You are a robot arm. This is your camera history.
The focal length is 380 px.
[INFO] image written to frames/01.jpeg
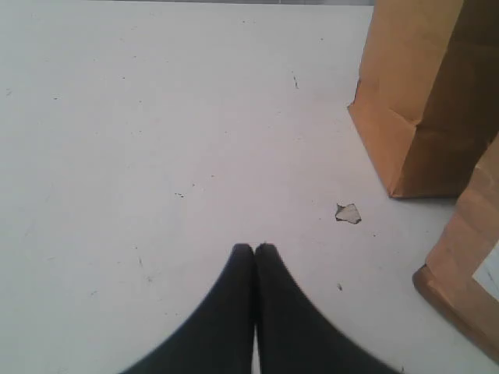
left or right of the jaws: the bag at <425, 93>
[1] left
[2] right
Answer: [2] right
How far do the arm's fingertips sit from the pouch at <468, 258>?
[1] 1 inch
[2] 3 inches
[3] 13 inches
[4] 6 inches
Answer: [4] 6 inches
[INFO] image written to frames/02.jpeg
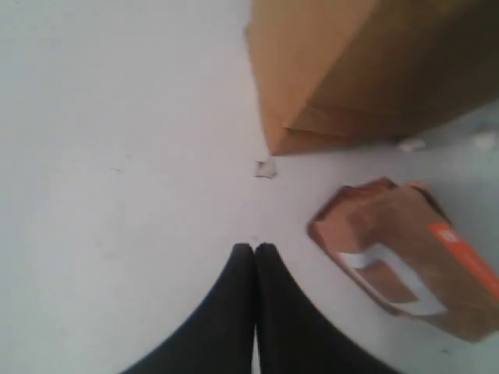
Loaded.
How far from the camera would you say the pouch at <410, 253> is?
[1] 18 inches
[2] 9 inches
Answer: [2] 9 inches
